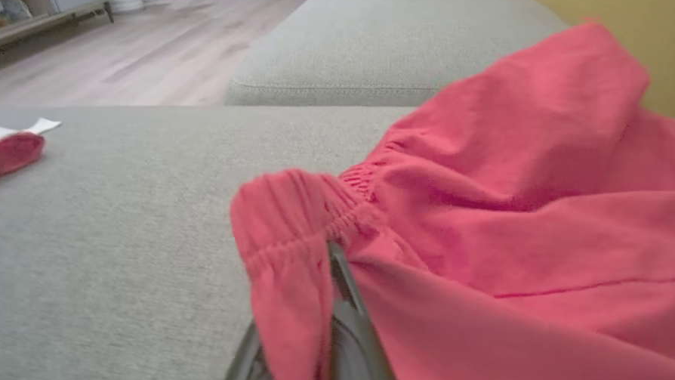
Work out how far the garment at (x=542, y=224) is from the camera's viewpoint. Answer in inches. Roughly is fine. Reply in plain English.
The depth of the garment at (x=542, y=224) is 5 inches.

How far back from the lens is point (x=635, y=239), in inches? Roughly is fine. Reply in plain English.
Seen from the camera, point (x=635, y=239) lies at a depth of 5 inches.

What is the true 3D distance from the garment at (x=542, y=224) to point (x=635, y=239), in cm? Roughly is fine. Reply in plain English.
In the real scene, the garment at (x=542, y=224) and point (x=635, y=239) are separated by 3 centimeters, point to point.

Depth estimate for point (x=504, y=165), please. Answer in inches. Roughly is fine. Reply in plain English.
From the lens, point (x=504, y=165) is about 6 inches away.

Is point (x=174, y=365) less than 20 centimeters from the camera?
Yes

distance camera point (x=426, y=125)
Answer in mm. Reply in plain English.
From the lens, point (x=426, y=125) is about 176 millimeters away.

